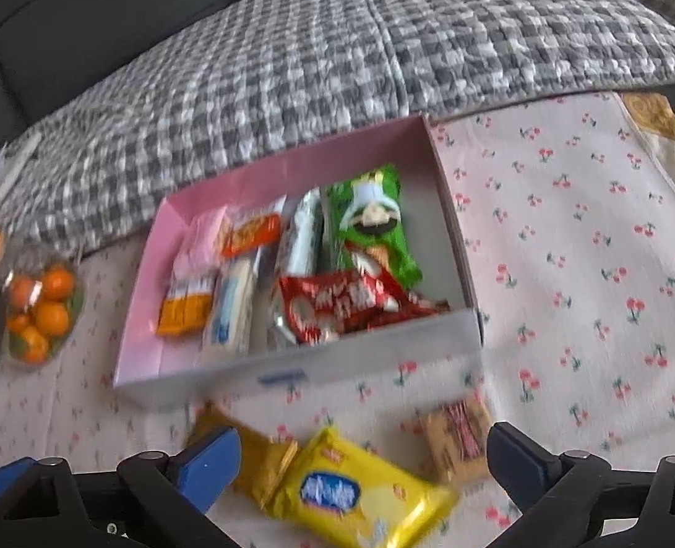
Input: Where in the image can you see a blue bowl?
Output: Blue bowl not found.
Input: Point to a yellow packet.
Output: column 357, row 498
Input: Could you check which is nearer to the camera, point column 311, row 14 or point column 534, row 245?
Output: Point column 534, row 245.
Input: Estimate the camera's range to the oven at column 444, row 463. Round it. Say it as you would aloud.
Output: Not visible.
